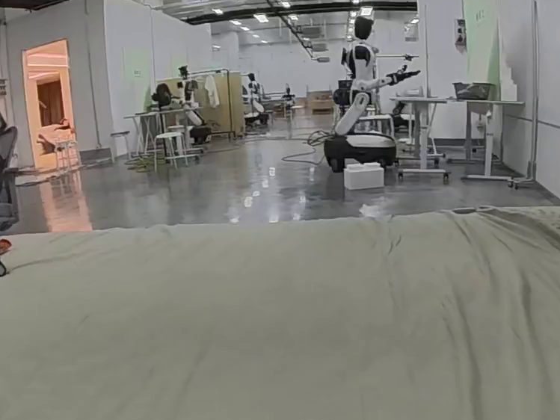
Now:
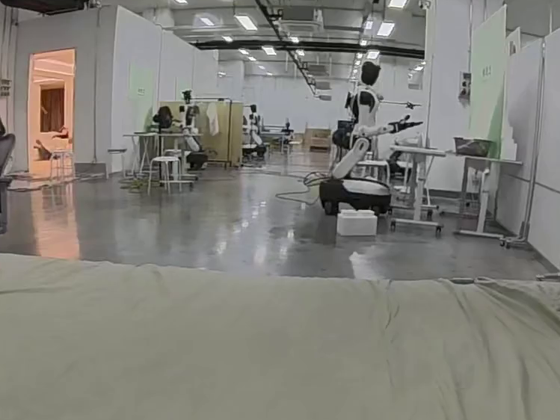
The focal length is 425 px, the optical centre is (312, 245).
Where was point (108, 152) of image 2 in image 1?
[111, 137]
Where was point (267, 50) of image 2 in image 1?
[259, 18]
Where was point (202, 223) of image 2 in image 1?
[213, 193]
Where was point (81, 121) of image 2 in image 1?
[81, 110]
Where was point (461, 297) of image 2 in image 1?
[463, 223]
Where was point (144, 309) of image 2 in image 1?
[155, 262]
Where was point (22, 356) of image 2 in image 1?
[41, 315]
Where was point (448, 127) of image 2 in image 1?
[447, 74]
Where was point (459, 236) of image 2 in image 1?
[467, 181]
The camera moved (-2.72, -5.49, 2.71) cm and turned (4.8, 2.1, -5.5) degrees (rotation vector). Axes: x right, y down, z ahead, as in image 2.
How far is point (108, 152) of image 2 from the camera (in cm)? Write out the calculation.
Same point in image 1: (111, 137)
Lens distortion: too large to triangulate
Estimated depth ≈ 616.8 cm
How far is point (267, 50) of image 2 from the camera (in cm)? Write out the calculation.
Same point in image 1: (259, 18)
Lens distortion: too large to triangulate
Estimated depth ≈ 670.8 cm
